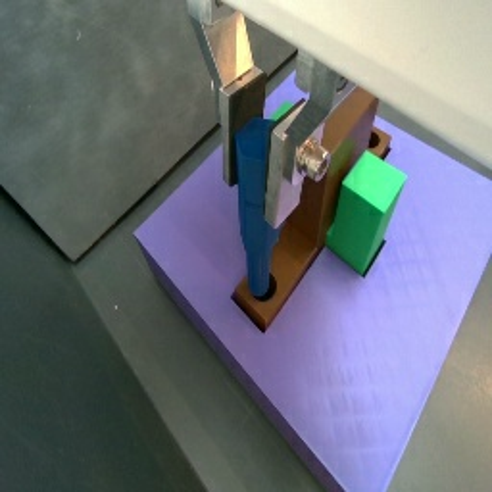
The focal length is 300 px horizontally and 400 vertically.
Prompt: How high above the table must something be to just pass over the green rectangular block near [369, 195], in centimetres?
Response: about 10.8 cm

